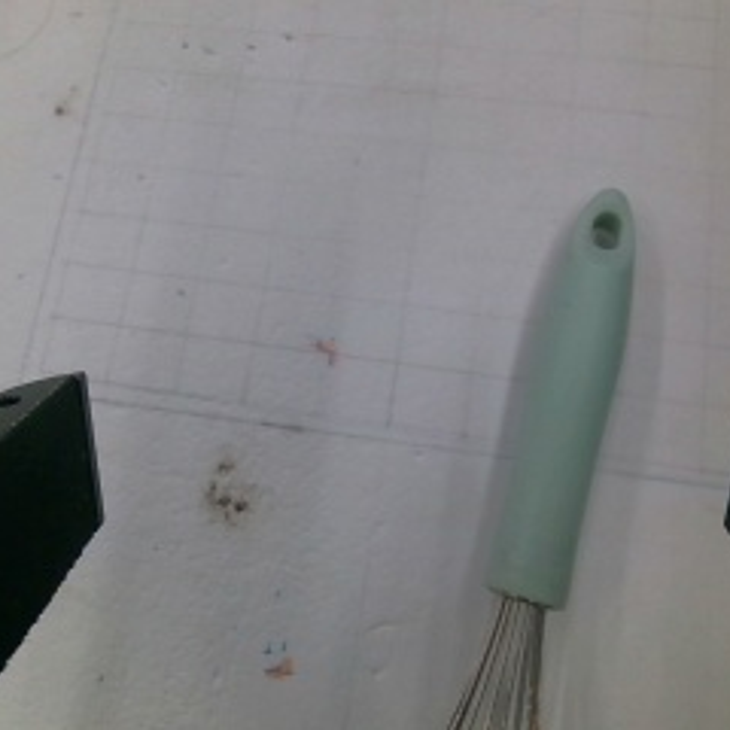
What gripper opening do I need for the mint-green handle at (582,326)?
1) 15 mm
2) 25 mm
2) 25 mm
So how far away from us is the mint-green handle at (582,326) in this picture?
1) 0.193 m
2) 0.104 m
1) 0.193 m
